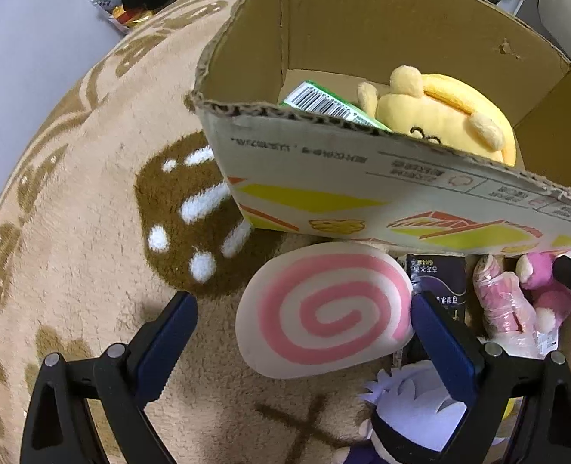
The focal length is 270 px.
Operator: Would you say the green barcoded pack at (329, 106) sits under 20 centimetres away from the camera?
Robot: yes
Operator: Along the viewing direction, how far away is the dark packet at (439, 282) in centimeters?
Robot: approximately 12.6 centimetres
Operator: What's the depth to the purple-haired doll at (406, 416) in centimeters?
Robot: approximately 9.6 centimetres
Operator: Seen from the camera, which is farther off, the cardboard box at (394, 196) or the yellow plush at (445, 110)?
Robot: the yellow plush
